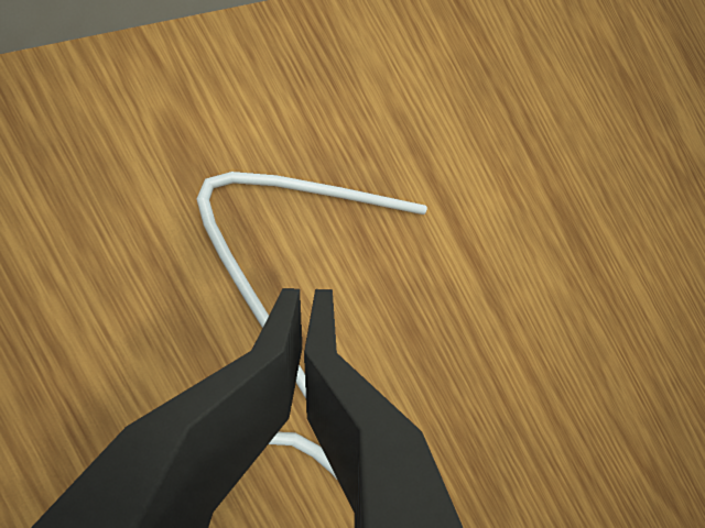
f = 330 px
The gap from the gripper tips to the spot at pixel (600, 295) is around 295 mm.
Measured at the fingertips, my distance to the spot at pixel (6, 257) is 182 mm.
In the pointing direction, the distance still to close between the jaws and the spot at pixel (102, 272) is 84 mm.
